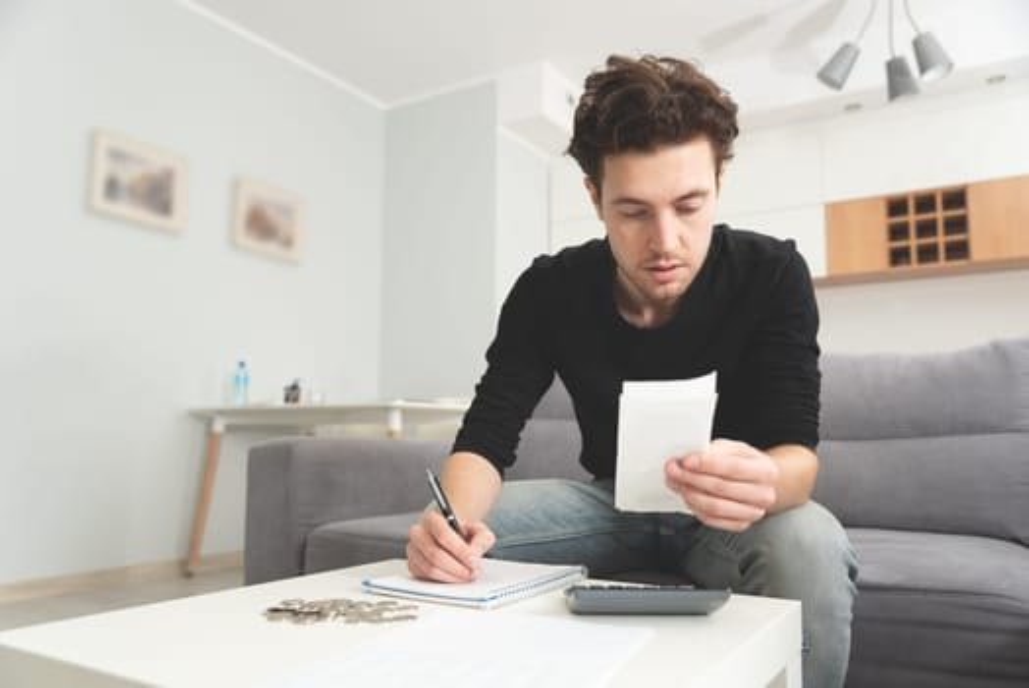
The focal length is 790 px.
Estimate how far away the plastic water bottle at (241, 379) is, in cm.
343.8
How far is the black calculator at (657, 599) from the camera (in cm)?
71.9
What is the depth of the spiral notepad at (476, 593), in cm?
83.1
